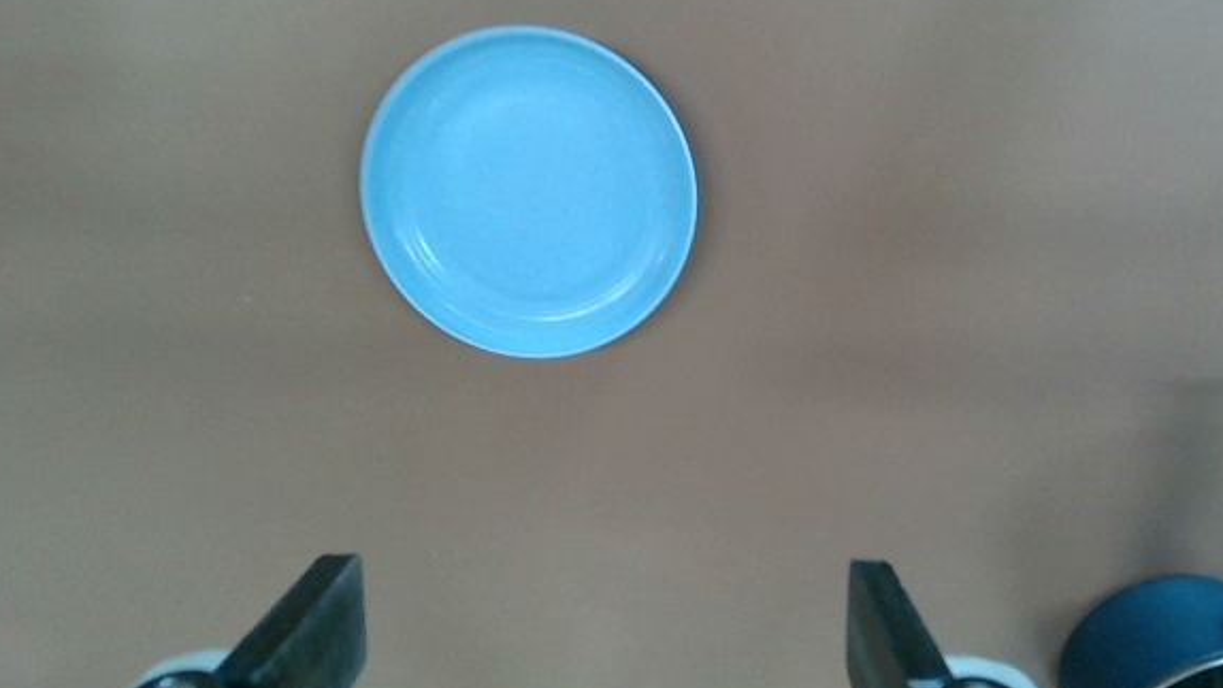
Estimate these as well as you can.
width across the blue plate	20.3 cm
